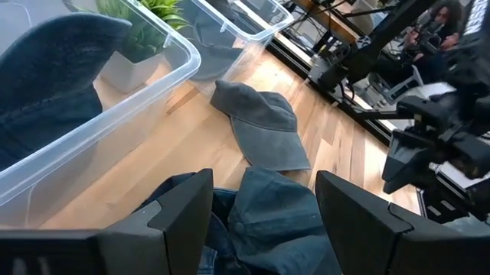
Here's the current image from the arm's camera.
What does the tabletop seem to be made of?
The tabletop seems to be made of light-coloured wood.
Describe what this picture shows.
A gripper's dark fingers are over some dark fabric on a table, with a grey cap lying nearby, clear plastic bins to the left and robotic equipment in the background.
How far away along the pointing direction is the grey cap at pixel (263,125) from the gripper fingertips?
The forward distance from the fingertips along the gripper's pointing direction to the grey cap at pixel (263,125) is 32.6 cm.
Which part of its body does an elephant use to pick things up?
Its trunk
